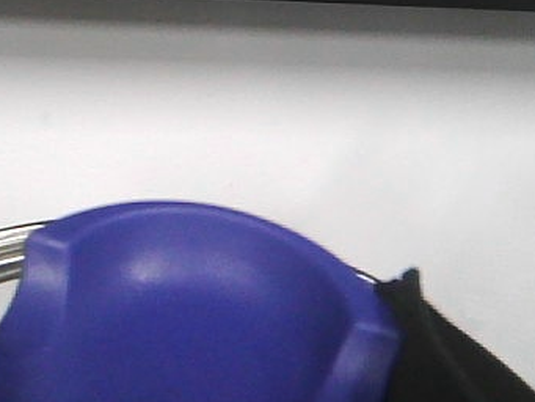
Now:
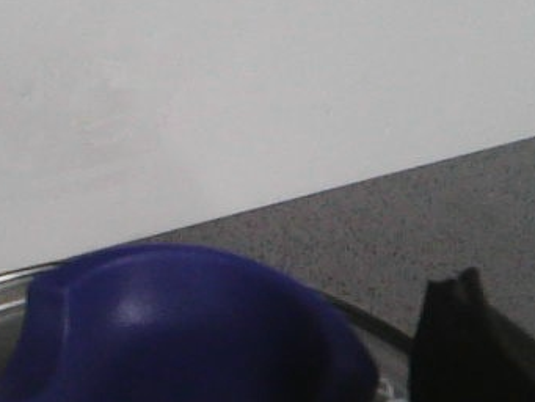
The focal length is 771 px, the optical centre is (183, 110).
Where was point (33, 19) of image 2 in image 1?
[413, 260]
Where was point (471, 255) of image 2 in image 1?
out of view
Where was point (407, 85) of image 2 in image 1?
out of view
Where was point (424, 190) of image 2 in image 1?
out of view
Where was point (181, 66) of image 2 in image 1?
[528, 309]
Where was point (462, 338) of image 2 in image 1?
on the gripper
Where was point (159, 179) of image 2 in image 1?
out of view
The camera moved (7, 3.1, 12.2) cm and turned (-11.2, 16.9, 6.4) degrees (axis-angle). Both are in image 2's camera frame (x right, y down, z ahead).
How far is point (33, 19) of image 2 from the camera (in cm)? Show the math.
Same point in image 1: (413, 260)
Lens distortion: small
Corrected for the turn = (413, 260) rotated by (11.2, -16.9, -6.4) degrees = (183, 91)
Shift in x = 183 − 33 = 150 px
Pixels from centre = 183 − 183 = 0 px
Depth = (focal length × move right − pixels from centre × move ahead) / shift = (771 × 7 − 0 × 12.2) / 150 = (5397 − 0) / 150 = 5397 / 150 = 36.0 cm
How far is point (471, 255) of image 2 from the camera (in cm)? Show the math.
Same point in image 1: out of view, so can't triangulate
Depth by eye ≈ 47.4 cm
